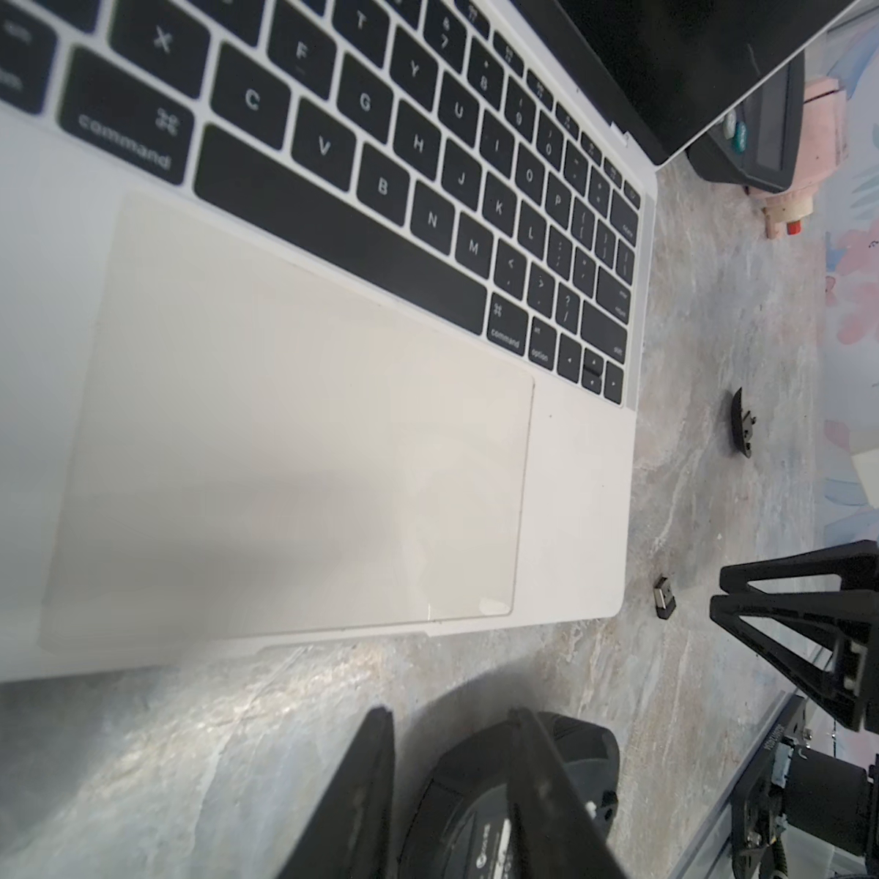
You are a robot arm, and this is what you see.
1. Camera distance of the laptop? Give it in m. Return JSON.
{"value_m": 0.110}
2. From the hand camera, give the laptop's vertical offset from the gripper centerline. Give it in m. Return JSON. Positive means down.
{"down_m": -0.069}
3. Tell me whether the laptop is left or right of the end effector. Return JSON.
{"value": "left"}
